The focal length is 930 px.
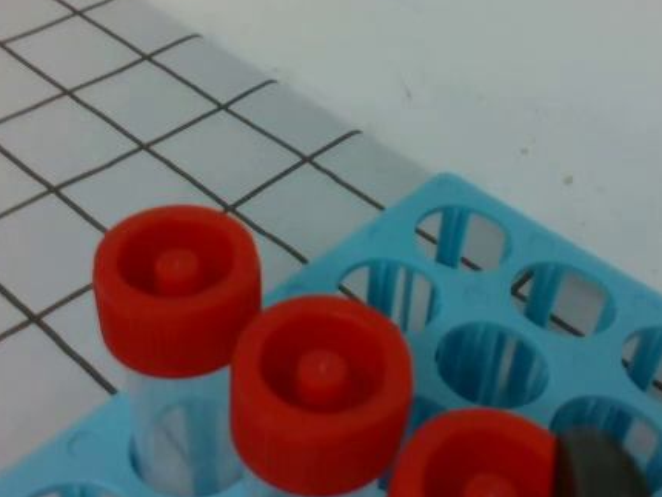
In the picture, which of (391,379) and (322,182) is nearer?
(391,379)

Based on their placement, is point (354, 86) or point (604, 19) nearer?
point (604, 19)

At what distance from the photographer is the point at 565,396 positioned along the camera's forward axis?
0.204 meters

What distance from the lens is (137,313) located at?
0.149m

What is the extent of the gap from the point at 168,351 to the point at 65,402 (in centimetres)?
11.5

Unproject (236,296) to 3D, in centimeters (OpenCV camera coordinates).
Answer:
(-1.6, 0.8, 15.3)

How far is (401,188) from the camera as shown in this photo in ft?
1.074

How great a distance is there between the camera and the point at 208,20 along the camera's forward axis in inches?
15.16

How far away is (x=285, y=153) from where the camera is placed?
0.341m

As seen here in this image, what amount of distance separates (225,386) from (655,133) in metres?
0.160

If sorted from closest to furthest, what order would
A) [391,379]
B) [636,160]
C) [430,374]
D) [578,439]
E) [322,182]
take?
[578,439] → [391,379] → [430,374] → [636,160] → [322,182]

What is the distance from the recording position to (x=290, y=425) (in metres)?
0.136

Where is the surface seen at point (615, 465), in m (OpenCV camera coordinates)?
(0.031, 0.024, 0.102)

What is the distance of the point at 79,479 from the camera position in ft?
0.610

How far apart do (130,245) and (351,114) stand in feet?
0.661

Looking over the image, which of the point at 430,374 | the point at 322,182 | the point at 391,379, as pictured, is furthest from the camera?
the point at 322,182

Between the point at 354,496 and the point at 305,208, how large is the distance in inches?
7.14

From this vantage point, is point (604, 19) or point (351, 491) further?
point (604, 19)

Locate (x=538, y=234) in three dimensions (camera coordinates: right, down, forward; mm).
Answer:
(55, -4, 246)

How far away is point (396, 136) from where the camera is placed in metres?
0.338

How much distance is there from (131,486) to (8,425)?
82 mm

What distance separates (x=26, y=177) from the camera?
0.325 m
